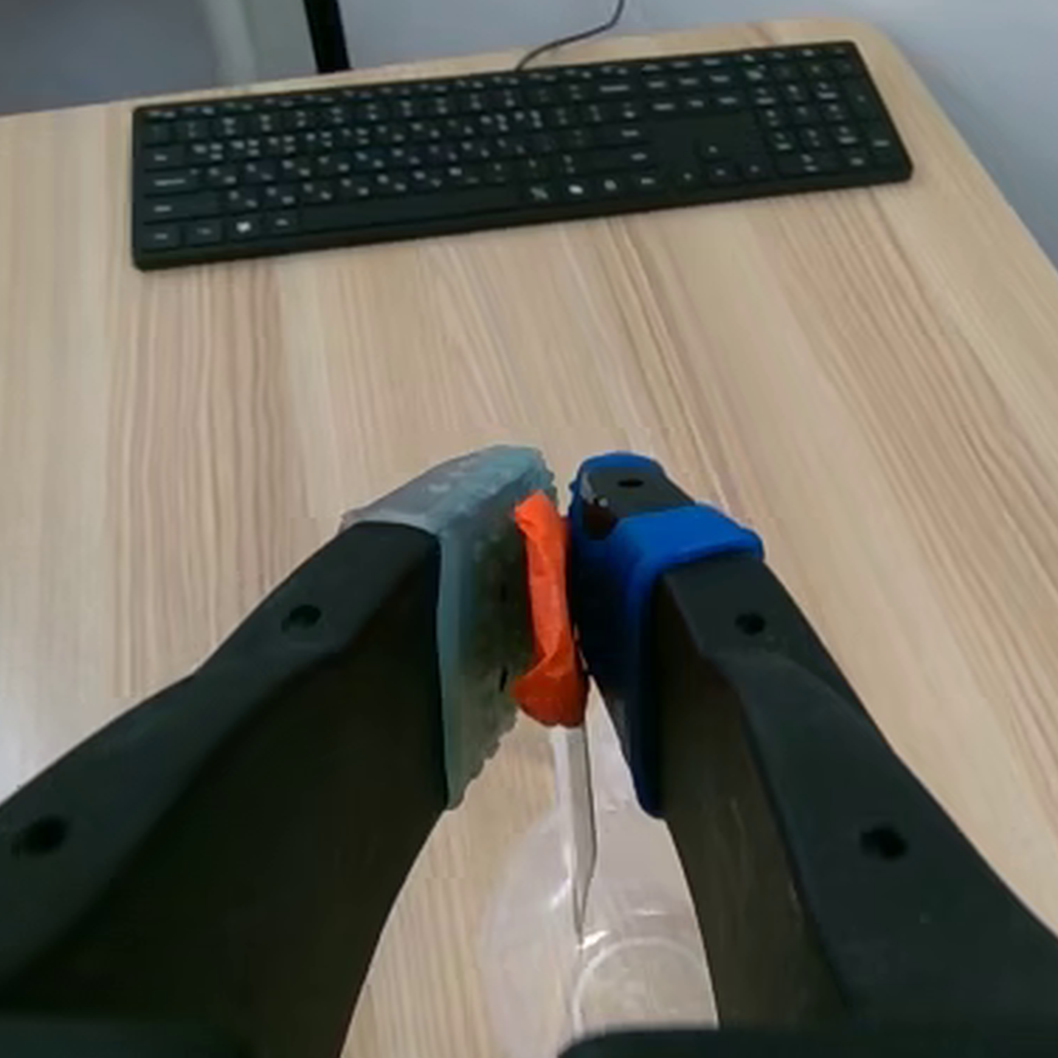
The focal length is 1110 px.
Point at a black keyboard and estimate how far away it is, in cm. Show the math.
Position in the image: (265, 175)
Edges: (134, 189), (883, 102)
Apparent size = sqrt((883 - 134)^2 + (189 - 102)^2) = 754 px
Actual size: about 41.0 cm
Distance from the camera = focal length * actual size / apparent size = 1110 * 41.0 / 754 = 60.4 cm
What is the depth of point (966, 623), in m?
0.451
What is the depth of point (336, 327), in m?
0.529
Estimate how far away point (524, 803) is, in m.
0.397
